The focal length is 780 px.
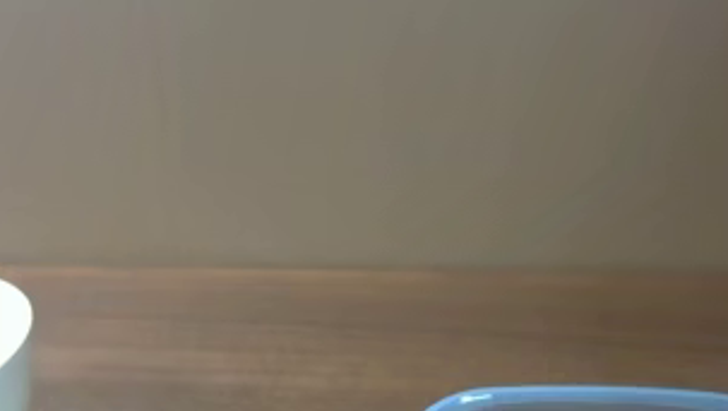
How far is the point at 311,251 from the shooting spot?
0.64m

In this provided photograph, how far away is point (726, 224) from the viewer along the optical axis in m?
0.60

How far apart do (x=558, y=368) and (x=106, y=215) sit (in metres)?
0.39

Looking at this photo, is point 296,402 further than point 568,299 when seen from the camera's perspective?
No

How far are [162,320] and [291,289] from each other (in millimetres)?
101

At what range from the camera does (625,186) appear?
0.60m

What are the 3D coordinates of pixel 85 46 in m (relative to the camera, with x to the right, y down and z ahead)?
(-0.212, -0.119, 0.606)

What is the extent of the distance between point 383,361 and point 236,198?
0.21 m

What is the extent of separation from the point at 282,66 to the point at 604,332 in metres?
0.30

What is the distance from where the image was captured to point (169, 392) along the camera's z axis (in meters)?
0.47

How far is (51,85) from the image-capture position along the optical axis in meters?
0.62

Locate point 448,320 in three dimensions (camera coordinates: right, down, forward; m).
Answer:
(0.059, 0.082, 0.544)

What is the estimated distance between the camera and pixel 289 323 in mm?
548

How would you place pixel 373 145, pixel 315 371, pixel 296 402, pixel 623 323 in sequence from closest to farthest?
pixel 296 402 → pixel 315 371 → pixel 623 323 → pixel 373 145

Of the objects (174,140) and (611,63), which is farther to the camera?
(174,140)

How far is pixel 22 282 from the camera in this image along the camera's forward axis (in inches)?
24.94

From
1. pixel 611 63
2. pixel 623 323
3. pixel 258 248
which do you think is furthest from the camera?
pixel 258 248

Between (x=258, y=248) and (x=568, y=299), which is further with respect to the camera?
(x=258, y=248)

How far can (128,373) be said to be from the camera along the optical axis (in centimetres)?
49.1

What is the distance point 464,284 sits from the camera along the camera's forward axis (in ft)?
1.97

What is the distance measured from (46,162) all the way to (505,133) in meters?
0.37

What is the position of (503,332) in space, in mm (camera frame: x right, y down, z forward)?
(95, 87, 526)
